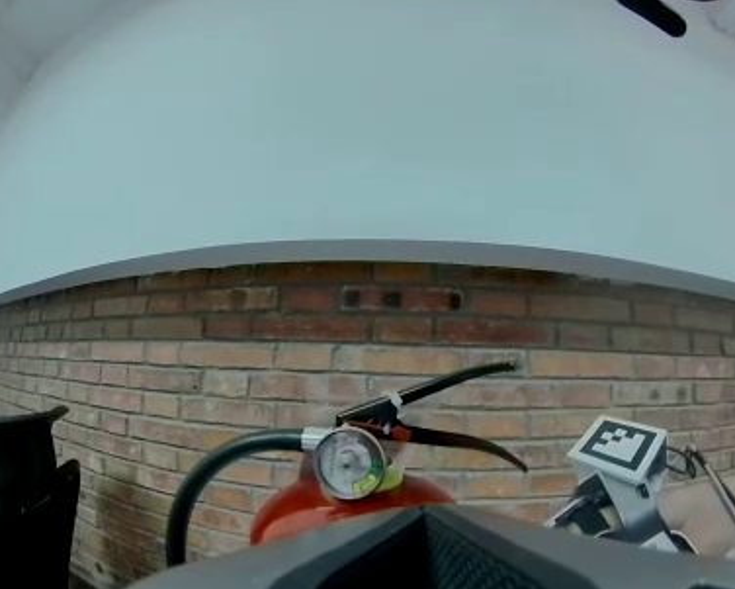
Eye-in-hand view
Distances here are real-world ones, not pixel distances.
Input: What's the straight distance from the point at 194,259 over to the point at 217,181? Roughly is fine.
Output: Approximately 15 cm.
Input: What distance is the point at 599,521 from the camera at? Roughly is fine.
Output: Approximately 13 cm.
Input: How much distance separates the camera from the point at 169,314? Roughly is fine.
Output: Approximately 65 cm.
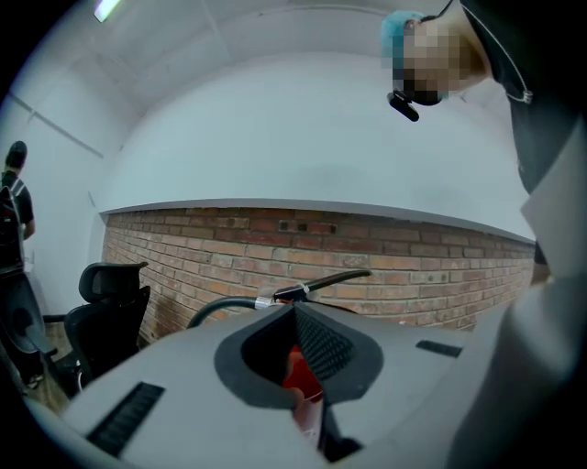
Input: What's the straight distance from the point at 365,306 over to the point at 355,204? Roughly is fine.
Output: Approximately 37 cm.
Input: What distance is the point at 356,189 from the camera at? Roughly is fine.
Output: Approximately 39 cm.
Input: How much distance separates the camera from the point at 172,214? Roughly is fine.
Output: Approximately 66 cm.
